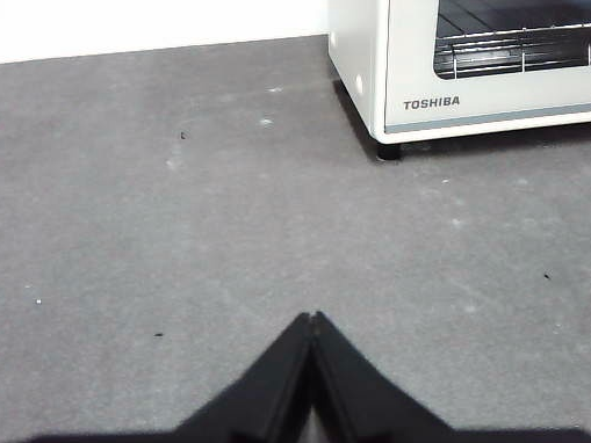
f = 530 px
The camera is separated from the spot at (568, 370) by 244 mm.
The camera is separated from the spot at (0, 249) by 348 mm.
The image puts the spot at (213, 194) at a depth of 389 mm.
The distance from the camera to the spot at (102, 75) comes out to 607 mm.
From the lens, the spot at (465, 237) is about 330 mm away.
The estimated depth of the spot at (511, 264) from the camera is 306 mm.
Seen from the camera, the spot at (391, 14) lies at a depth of 335 mm.
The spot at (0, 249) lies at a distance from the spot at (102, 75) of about 319 mm.
